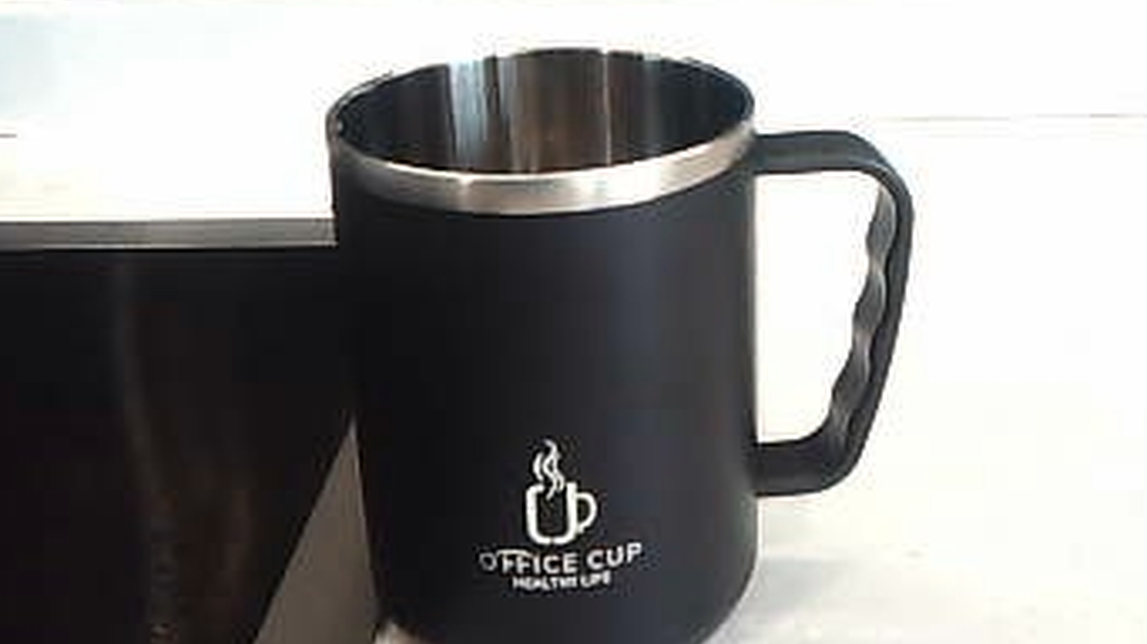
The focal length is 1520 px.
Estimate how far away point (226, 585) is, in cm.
53.5
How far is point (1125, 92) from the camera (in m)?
0.61
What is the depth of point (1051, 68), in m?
0.61
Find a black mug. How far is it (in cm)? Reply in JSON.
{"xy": [544, 209], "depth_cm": 26.0}
